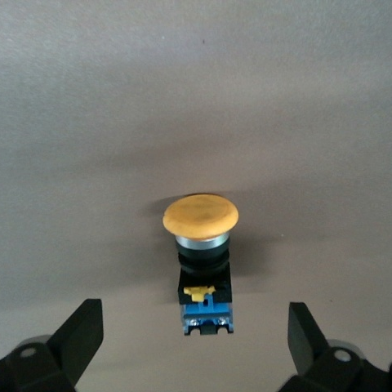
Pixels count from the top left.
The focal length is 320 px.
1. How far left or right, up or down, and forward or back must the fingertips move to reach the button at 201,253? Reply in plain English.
I can touch the button at 201,253 with my fingertips by moving 0.3 centimetres right, 3.5 centimetres up and 0.0 centimetres back.
